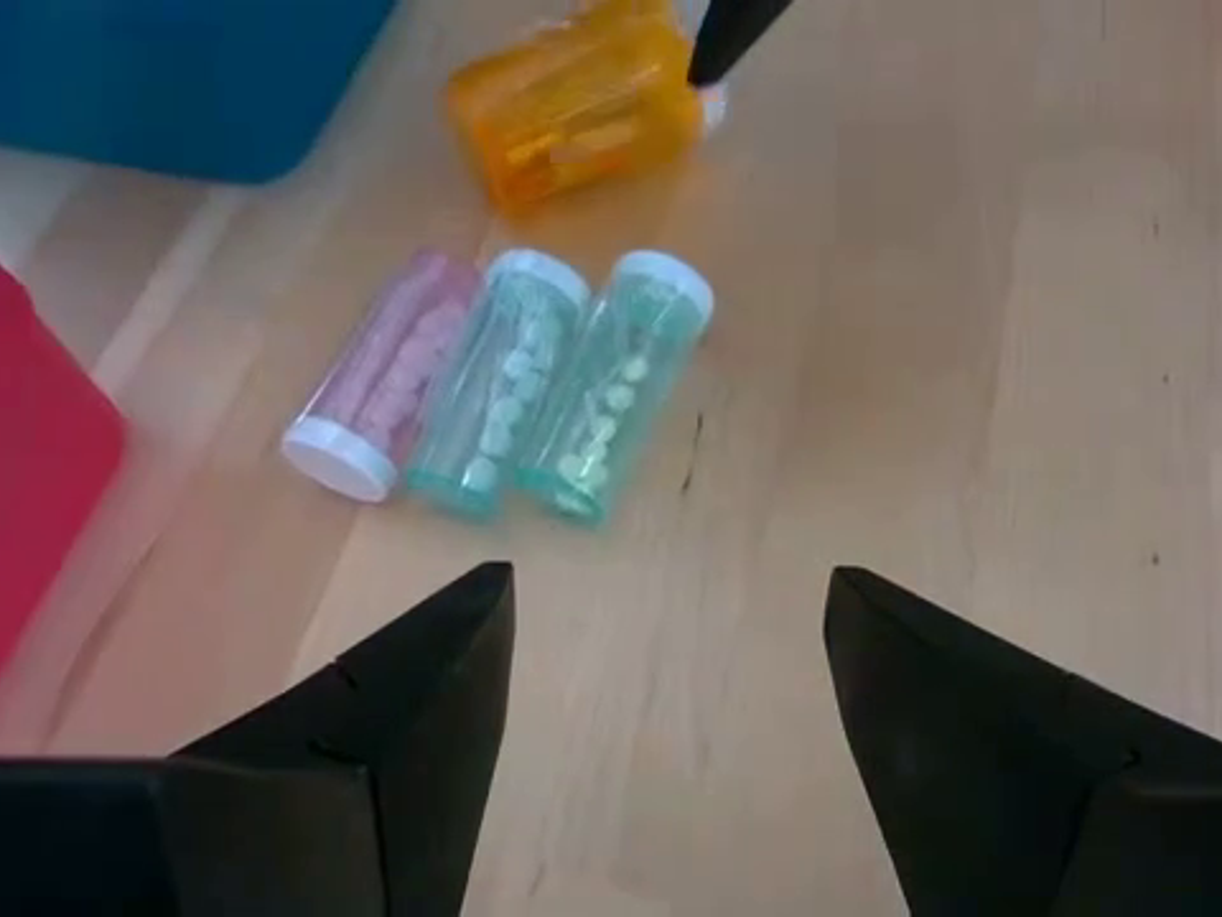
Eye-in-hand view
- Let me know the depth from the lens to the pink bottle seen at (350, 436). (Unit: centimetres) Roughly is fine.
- Roughly 19 centimetres from the viewpoint.
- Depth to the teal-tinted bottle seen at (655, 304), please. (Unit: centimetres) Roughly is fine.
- Depth: 20 centimetres.
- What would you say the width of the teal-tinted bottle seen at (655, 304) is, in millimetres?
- I'd say 25 millimetres.
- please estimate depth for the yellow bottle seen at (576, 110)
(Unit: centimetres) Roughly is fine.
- Roughly 21 centimetres.
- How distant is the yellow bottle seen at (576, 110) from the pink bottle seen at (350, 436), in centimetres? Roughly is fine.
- It comes to 10 centimetres.
